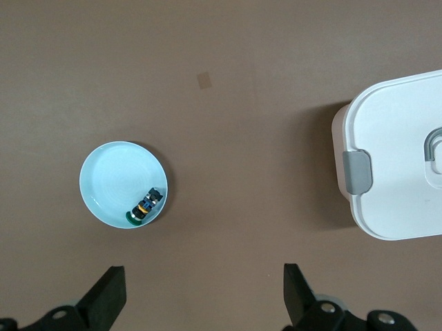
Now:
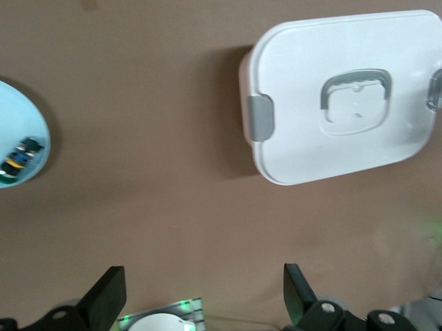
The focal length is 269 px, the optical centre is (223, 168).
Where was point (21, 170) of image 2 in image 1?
[146, 215]
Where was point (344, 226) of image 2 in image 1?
out of view
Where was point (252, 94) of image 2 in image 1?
[348, 149]
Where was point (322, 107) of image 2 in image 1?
[427, 159]
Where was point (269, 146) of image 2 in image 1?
[368, 199]
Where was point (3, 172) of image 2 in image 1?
[134, 216]
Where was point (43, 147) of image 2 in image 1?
[163, 196]
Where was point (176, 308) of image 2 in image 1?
out of view
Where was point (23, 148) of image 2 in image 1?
[149, 197]
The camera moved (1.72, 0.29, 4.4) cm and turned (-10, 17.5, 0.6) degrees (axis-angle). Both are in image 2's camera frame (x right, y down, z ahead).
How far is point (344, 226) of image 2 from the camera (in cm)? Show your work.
In image 1: out of view, so can't triangulate
Depth ≈ 70.7 cm
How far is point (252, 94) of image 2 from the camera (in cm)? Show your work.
In image 1: (348, 149)
Lens distortion: small
With the camera's turn undone = (348, 149) rotated by (10, -17.5, -0.6) degrees = (259, 103)
Shift in y = 103 - 94 = 9 px, too small to triangulate
Depth ≈ 37.0 cm
